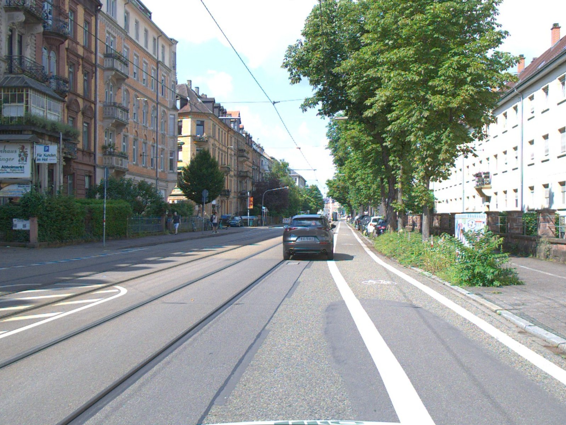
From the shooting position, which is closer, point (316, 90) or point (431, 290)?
point (431, 290)

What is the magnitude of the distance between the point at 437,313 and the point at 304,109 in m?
24.8

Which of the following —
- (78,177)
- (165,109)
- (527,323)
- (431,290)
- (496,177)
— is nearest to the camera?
(527,323)

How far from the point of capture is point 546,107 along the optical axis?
120 ft

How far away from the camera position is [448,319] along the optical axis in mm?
8609

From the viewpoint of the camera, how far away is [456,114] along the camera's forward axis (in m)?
18.6

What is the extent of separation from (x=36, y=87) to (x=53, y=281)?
22774 millimetres

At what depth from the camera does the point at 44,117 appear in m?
33.1

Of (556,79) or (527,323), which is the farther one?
(556,79)

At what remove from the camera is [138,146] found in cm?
5407

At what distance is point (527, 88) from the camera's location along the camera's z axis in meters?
39.5

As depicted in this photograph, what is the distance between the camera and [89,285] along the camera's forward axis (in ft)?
41.7

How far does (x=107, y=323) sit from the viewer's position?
817cm

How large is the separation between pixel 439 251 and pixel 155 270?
782 cm

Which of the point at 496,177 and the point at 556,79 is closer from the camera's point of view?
the point at 556,79

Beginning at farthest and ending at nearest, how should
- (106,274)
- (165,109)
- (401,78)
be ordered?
1. (165,109)
2. (401,78)
3. (106,274)

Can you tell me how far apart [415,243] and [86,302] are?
14.0m

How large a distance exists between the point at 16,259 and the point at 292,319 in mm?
14881

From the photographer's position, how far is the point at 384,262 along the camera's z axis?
19.4m

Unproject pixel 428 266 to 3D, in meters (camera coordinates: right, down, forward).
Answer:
(4.09, 1.45, 15.98)

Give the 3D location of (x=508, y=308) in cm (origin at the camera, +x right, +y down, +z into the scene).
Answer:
(386, 157, 977)

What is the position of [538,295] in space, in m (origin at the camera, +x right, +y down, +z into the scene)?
(4.87, 1.51, 10.84)

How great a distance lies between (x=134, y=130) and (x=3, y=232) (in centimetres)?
2986
